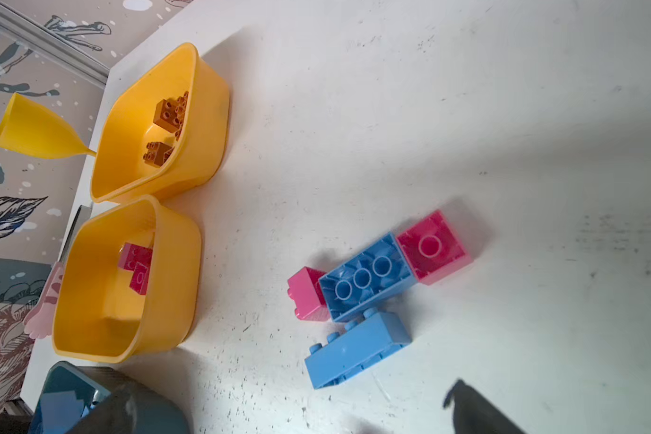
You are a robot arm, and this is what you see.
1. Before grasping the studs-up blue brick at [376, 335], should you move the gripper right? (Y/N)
Y
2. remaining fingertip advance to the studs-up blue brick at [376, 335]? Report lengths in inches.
Along the gripper's pointing direction, the studs-up blue brick at [376, 335] lies ahead of the fingertips by 3.2 in.
